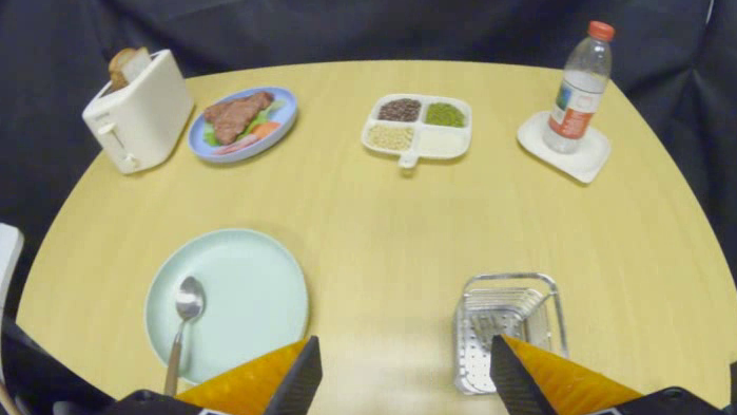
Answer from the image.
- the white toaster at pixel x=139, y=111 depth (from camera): 43.0 centimeters
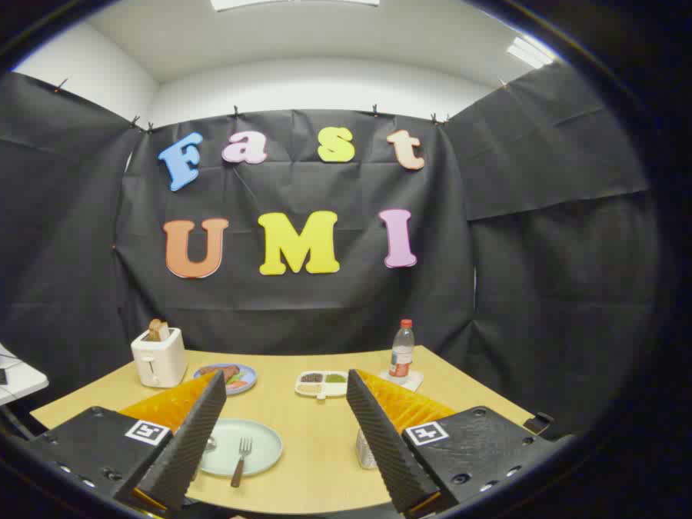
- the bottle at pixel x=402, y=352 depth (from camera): 62.3 centimeters
